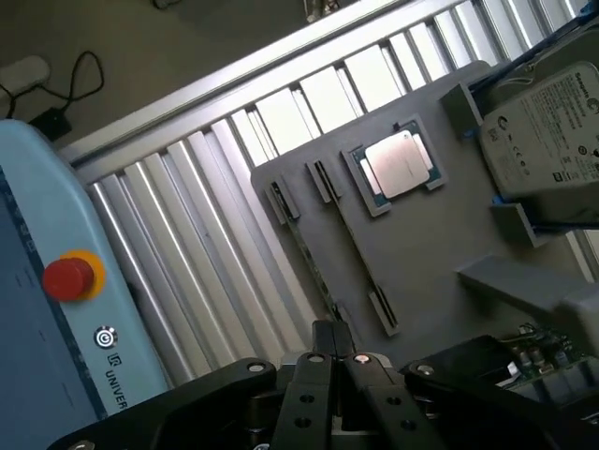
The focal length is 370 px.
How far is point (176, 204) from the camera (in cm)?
30.4
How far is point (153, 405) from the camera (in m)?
0.085
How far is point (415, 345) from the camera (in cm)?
29.5
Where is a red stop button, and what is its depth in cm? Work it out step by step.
Location: (67, 280)
Edges: (68, 259), (68, 301)
Size in the image = 301 − 259 = 42 px
True size ≈ 2.9 cm
Distance = focal length × true size / size in the image = 370 × 2.9 / 42 = 25.5 cm
